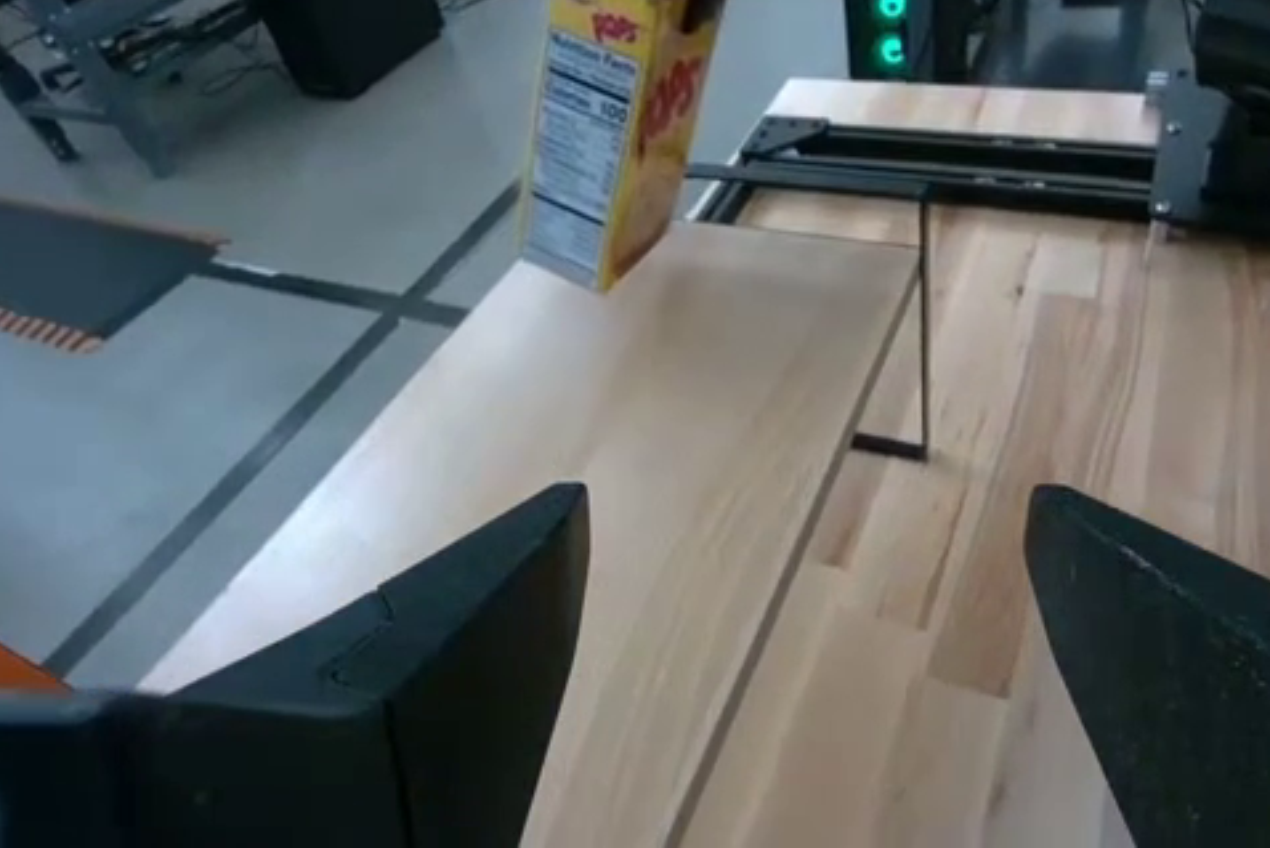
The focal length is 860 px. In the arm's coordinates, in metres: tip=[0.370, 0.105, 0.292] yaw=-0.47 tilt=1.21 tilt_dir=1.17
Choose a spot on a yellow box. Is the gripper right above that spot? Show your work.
Yellow box: pixel (609, 131)
Spot straight below the gripper: below the picture
Offset right in the picture ≈ -0.069 m
Offset up in the picture ≈ 0.230 m
Picture right, in the arm's axes = (cos(yaw), sin(yaw)) = (cos(-0.47), sin(-0.47)) = (0.892, -0.453)
Picture up, in the arm's axes = (-sin(yaw), cos(yaw)) = (0.453, 0.892)
Move = offset right × picture right + offset up × picture up = -0.069 × (0.892, -0.453) + 0.230 × (0.453, 0.892) = (0.043, 0.236) m
Target = tip + move = (0.370, 0.105) + (0.043, 0.236) = (0.413, 0.341) m
Length of the move = √(0.043² + 0.236²) = 0.240 m
Lined up (within 0.02 m)? 0.240 ≥ 0.02, so no
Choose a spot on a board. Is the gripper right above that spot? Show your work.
Board: pixel (657, 447)
Spot straight below the gripper: below the picture
Offset right in the picture ≈ -0.069 m
Offset up in the picture ≈ 0.162 m
Picture right, in the arm's axes = (cos(yaw), sin(yaw)) = (cos(-0.47), sin(-0.47)) = (0.892, -0.453)
Picture up, in the arm's axes = (-sin(yaw), cos(yaw)) = (0.453, 0.892)
Move = offset right × picture right + offset up × picture up = -0.069 × (0.892, -0.453) + 0.162 × (0.453, 0.892) = (0.012, 0.176) m
Target = tip + move = (0.370, 0.105) + (0.012, 0.176) = (0.382, 0.281) m
Length of the move = √(0.012² + 0.176²) = 0.176 m
Lined up (within 0.02 m)? 0.176 ≥ 0.02, so no
